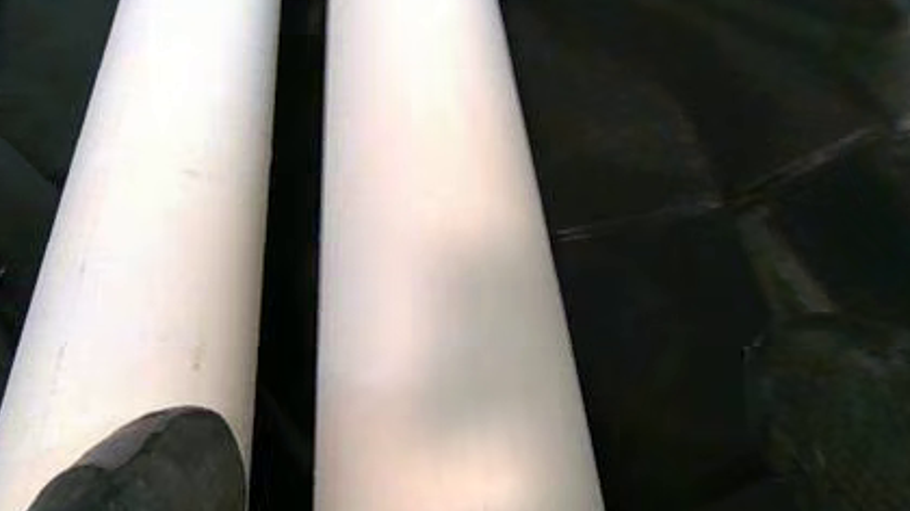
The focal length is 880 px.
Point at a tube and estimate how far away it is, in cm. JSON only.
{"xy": [144, 306], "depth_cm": 15.2}
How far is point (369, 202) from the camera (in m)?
0.165
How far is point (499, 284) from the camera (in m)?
0.150
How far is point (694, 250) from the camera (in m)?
0.174
